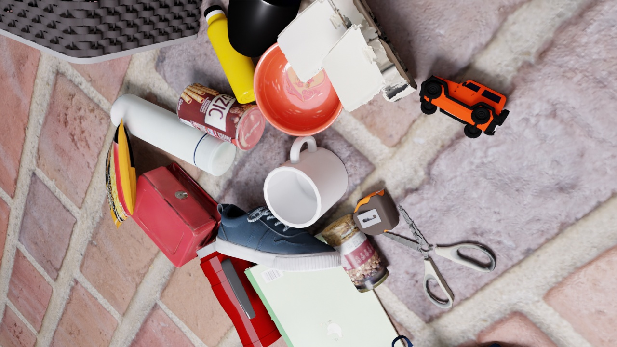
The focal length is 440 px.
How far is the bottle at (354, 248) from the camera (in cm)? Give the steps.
Edge pixels: (334, 221), (377, 285)
True size parallel to the image plane ~ 11.6 cm
Apparent size = sqrt((377 - 334)**2 + (285 - 221)**2) = 77 px
Depth = focal length * true size / apparent size = 440 * 11.6 / 77 = 66.3 cm
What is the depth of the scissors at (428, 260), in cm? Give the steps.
Edge pixels: (396, 207), (495, 257)
True size parallel to the image plane ~ 15.6 cm
Apparent size = sqrt((495 - 396)**2 + (257 - 207)**2) = 111 px
Depth = focal length * true size / apparent size = 440 * 15.6 / 111 = 61.8 cm
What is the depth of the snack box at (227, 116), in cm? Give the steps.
Edge pixels: (180, 96), (262, 134)
True size parallel to the image plane ~ 14.0 cm
Apparent size = sqrt((262 - 180)**2 + (134 - 96)**2) = 90 px
Depth = focal length * true size / apparent size = 440 * 14.0 / 90 = 68.4 cm
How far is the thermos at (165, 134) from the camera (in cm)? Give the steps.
Edge pixels: (112, 104), (232, 164)
True size parallel to the image plane ~ 22.8 cm
Apparent size = sqrt((232 - 112)**2 + (164 - 104)**2) = 134 px
Depth = focal length * true size / apparent size = 440 * 22.8 / 134 = 74.9 cm
